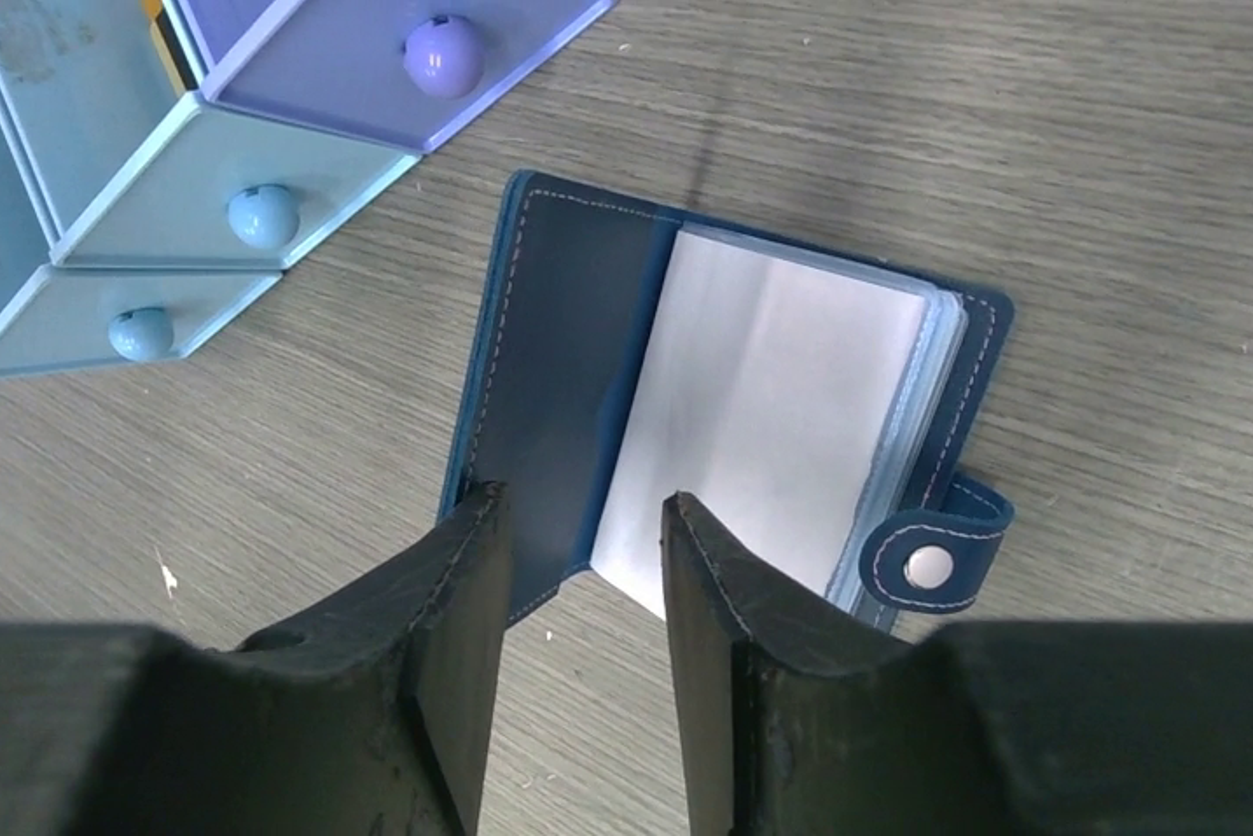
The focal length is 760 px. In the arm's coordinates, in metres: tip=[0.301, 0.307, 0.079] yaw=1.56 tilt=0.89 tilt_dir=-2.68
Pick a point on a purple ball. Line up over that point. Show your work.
Purple ball: at (444, 48)
Spot straight below the gripper: (674, 468)
Error right in the picture ≈ -0.049 m
Error up in the picture ≈ 0.099 m
Picture right, in the arm's axes = (cos(yaw), sin(yaw)) = (cos(1.56), sin(1.56)) = (0.011, 1.000)
Picture up, in the arm's axes = (-sin(yaw), cos(yaw)) = (-1.000, 0.011)
Move = error right · picture right + error up · picture up = -0.049 · (0.011, 1.000) + 0.099 · (-1.000, 0.011) = (-0.100, -0.048) m
Target = tip + move = (0.301, 0.307) + (-0.100, -0.048) = (0.201, 0.259) m
Length of the move = √((-0.100)² + (-0.048)²) = 0.111 m
Lined up before moving (within 0.02 m)? 0.111 ≥ 0.02, so no
